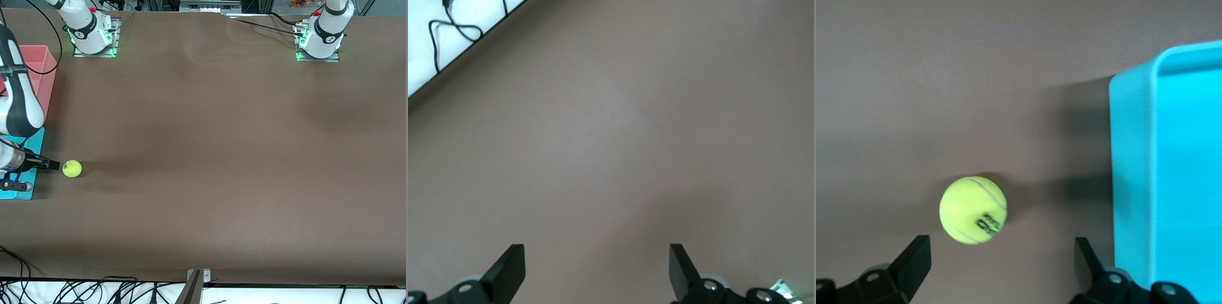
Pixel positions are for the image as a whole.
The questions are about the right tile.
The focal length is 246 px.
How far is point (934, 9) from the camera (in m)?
0.236
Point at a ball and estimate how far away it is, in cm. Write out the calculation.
Pixel: (973, 210)
Endpoints: (948, 234), (997, 186)
Apparent span = √((997 - 948)² + (234 - 186)²) = 69 px
Actual span ≈ 6.1 cm
Depth = focal length · actual span / apparent span = 246 · 6.1 / 69 = 21.7 cm
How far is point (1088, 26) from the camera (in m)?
0.243
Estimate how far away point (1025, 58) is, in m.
0.249
